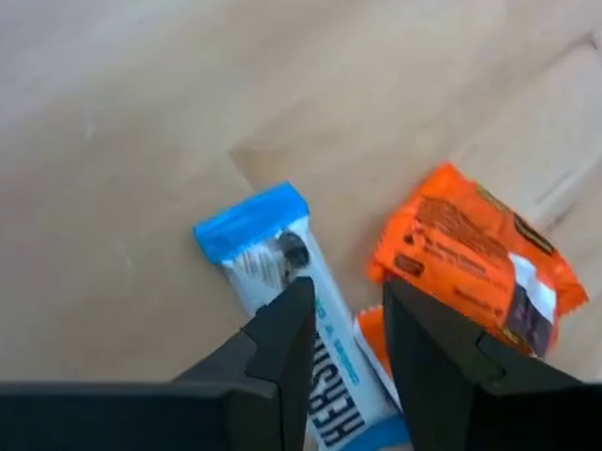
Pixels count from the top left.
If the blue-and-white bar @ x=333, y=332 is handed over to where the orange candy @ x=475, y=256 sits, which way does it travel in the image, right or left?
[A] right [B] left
A
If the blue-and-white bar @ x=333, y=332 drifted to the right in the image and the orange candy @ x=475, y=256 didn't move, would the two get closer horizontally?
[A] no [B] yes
B
